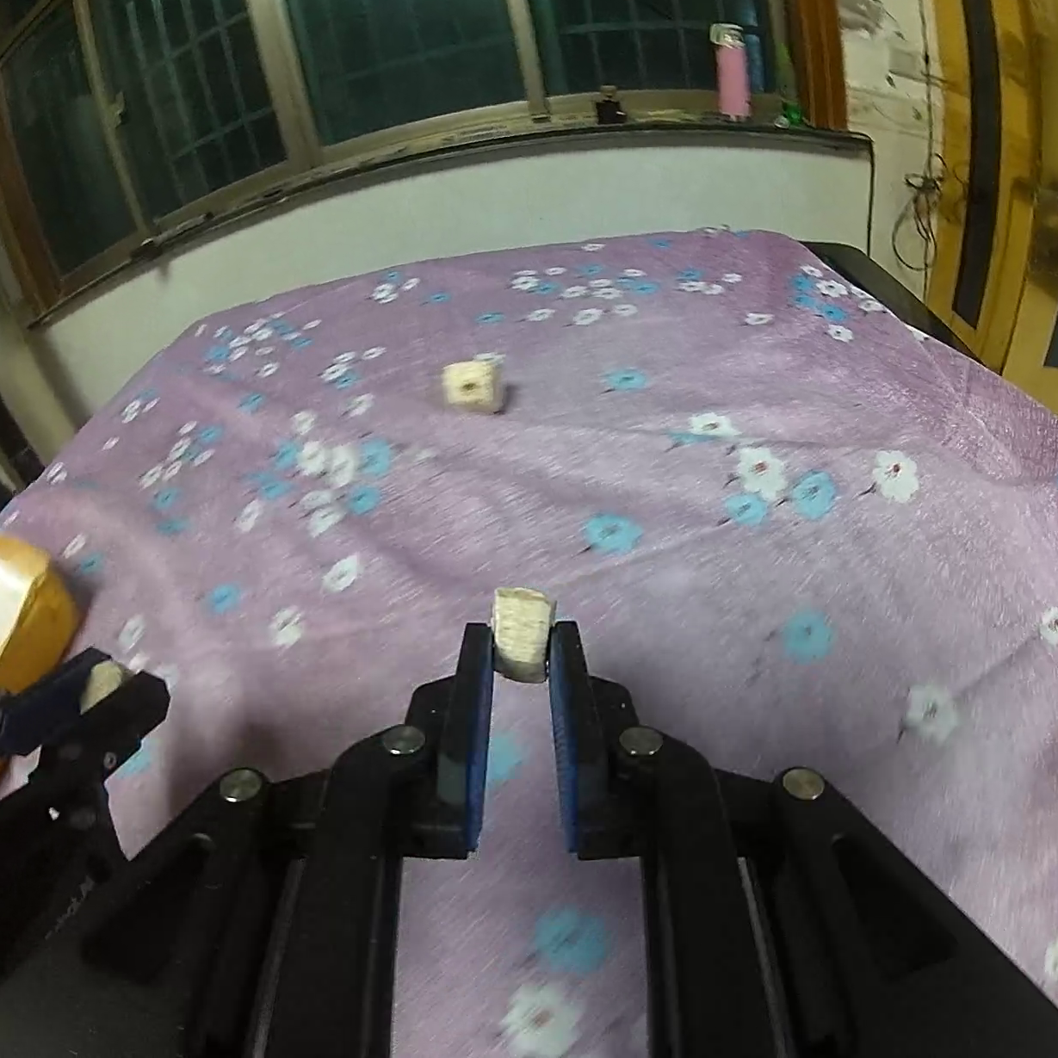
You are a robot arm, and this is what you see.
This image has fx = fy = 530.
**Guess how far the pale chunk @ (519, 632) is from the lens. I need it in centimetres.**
11.6 cm

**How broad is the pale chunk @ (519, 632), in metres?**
0.013 m

